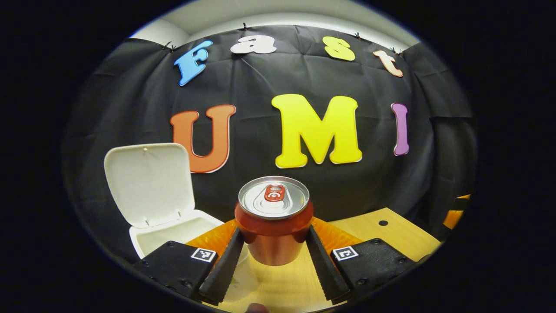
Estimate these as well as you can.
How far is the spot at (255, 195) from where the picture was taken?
11.3 cm
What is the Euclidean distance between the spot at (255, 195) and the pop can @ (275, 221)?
3.2 cm
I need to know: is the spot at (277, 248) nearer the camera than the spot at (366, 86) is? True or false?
True
